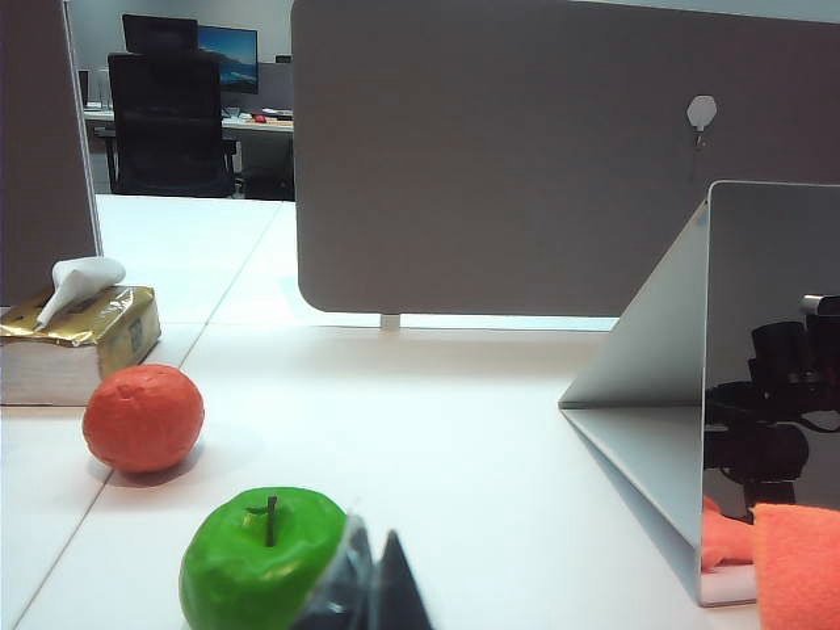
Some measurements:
**Determine how far the end effector tips are from the orange fruit.**
13.2 inches away.

**If the gripper moves 6 inches in the direction it points, is it still short of the orange cloth @ <797, 537>, or not?**
No

**Should the end effector go left or right so it's aligned with the orange cloth @ <797, 537>?**
It's right for the orange cloth @ <797, 537>.

